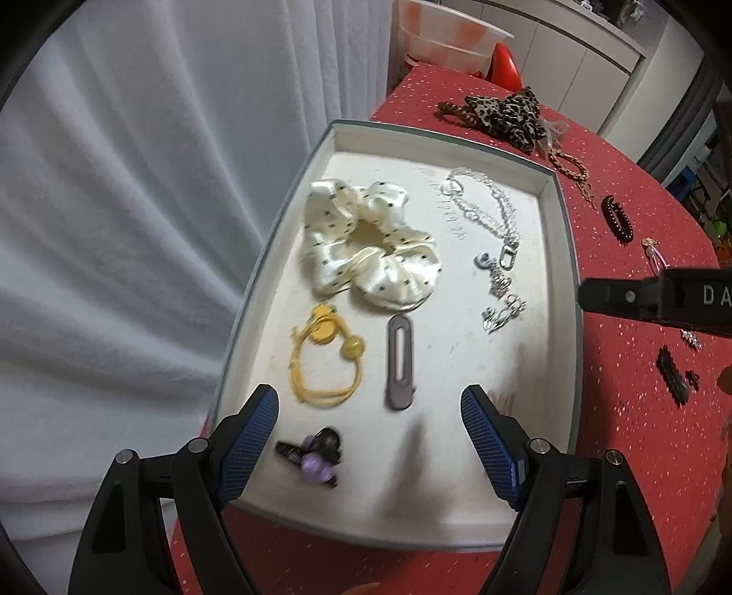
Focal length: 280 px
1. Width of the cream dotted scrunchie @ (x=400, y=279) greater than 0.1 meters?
No
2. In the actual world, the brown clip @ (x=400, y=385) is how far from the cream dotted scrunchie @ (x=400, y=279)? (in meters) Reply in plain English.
The distance of the brown clip @ (x=400, y=385) from the cream dotted scrunchie @ (x=400, y=279) is about 0.062 meters.
